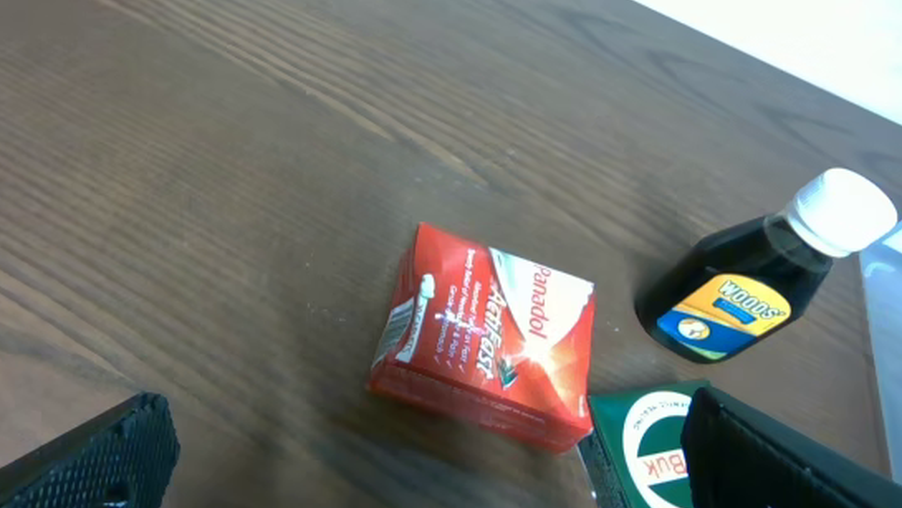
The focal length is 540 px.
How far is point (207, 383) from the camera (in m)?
0.205
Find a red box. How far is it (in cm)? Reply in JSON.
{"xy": [484, 349], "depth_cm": 20.8}
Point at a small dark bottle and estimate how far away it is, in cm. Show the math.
Location: (737, 288)
Edges: (657, 338), (882, 193)
Apparent size = √((882 − 657)² + (338 − 193)²) = 268 px
Real size ≈ 11.3 cm
Depth = focal length × real size / apparent size = 540 × 11.3 / 268 = 22.8 cm
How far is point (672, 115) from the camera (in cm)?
42.1
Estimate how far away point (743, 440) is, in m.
0.073
